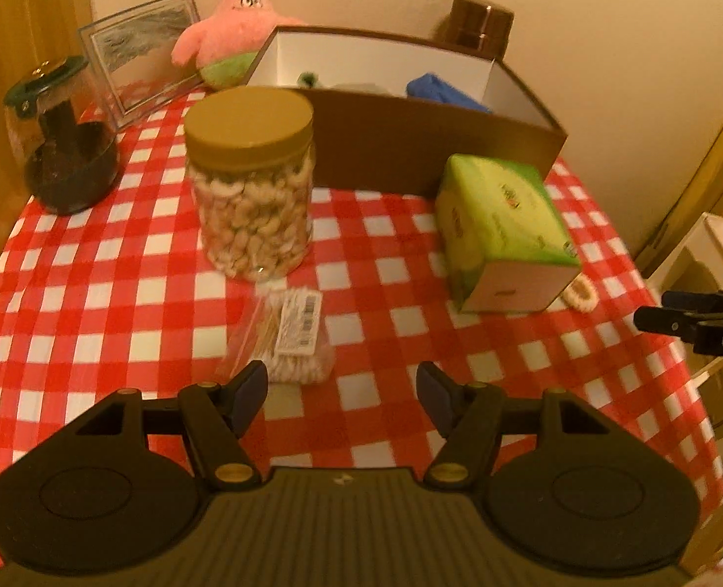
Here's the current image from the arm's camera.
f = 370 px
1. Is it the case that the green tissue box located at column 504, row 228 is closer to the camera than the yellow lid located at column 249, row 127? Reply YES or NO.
NO
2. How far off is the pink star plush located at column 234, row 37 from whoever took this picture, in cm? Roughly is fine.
Approximately 41 centimeters.
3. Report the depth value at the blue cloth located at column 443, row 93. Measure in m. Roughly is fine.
Roughly 0.42 meters.
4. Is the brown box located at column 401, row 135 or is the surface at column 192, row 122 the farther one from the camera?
The brown box located at column 401, row 135 is deeper.
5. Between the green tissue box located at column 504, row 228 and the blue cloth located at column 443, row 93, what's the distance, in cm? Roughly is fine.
My estimate is 26 centimeters.
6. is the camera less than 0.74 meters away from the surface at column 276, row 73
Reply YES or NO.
YES
